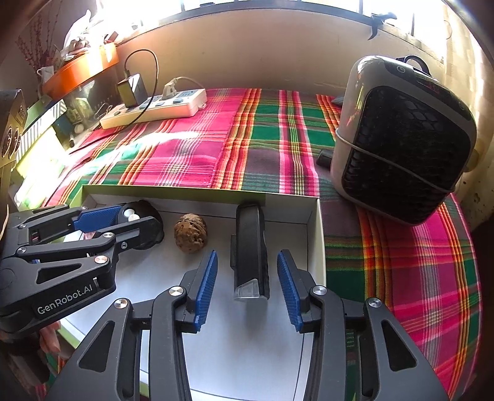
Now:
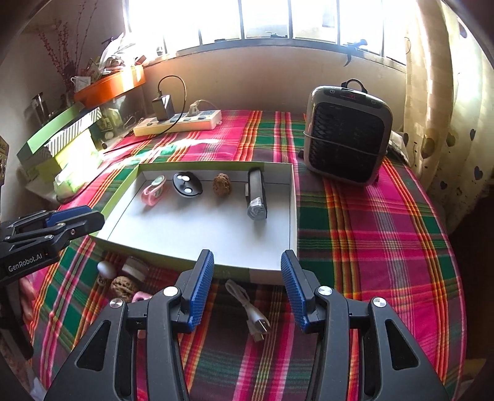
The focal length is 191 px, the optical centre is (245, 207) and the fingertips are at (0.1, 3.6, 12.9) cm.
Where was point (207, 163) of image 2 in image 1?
[171, 188]
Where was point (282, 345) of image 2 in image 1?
out of view
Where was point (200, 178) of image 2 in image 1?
[161, 210]
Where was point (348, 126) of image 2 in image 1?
[415, 135]
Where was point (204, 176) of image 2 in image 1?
[168, 206]
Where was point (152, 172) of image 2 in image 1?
[101, 196]
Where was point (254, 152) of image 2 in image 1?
[249, 155]
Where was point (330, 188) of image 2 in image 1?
[368, 228]
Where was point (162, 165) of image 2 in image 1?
[111, 189]
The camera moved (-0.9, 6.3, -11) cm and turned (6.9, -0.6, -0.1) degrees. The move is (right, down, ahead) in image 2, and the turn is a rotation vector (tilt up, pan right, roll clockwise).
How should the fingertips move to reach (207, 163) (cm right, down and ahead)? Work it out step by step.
Same point in image 1: (171, 188)
Lens distortion: small
With the camera's turn undone = (171, 188) rotated by (-6.9, 0.6, 0.1) degrees = (174, 211)
Parallax in y = 211 - 163 = 48 px
Pixels from centre = 211 - 207 = 4 px
Depth = (focal length * move down - pixels from centre * move ahead) / parallax = (191 * 6.3 - 4 * (-11)) / 48 = (1203.3 - (-44)) / 48 = 1247.3 / 48 = 26.0 cm
Right of the camera: about -5.4 cm
Down from the camera: about -6.2 cm
Offset = (right, down, depth) - fingertips = (-5.4, -6.2, 26.0) - (0.1, 3.6, 12.9) = (-5.5, -9.8, 13.1) cm
Between the fingers? no
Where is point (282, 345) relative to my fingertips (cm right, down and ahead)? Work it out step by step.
Same point in image 1: out of view, so can't triangulate
Depth: about 12.7 cm
Right of the camera: about 3.1 cm
Down from the camera: about 11.6 cm
Offset = (right, down, depth) - fingertips = (3.1, 11.6, 12.7) - (0.1, 3.6, 12.9) = (3.0, 8.0, -0.2) cm
Between the fingers? no
